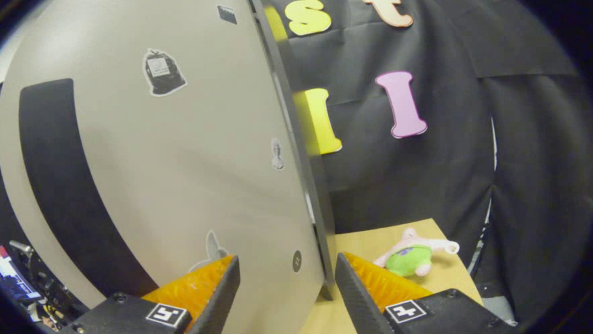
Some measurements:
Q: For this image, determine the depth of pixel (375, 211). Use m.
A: 0.870
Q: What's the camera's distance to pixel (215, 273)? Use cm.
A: 11.3
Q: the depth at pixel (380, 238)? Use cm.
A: 74.2
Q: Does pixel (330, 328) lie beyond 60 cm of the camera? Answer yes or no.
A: no
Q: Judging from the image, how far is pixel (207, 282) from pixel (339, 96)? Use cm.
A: 89.0
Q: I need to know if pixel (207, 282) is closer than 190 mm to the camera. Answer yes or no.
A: yes
